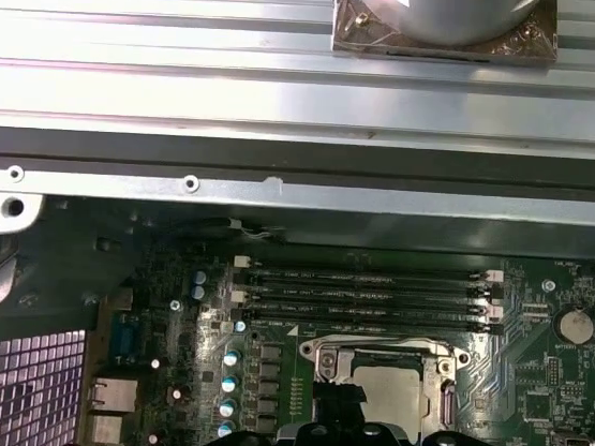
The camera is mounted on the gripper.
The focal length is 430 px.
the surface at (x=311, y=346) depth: 10.1 inches
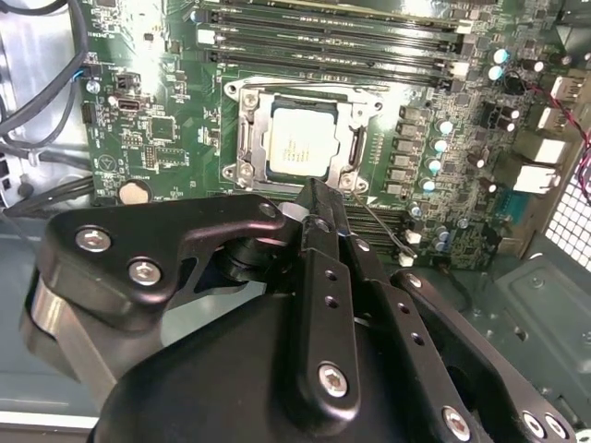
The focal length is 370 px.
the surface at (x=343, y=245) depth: 5.1 inches
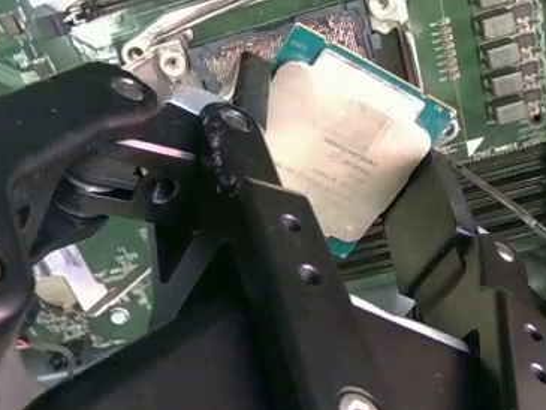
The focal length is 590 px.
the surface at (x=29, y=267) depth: 2.6 inches
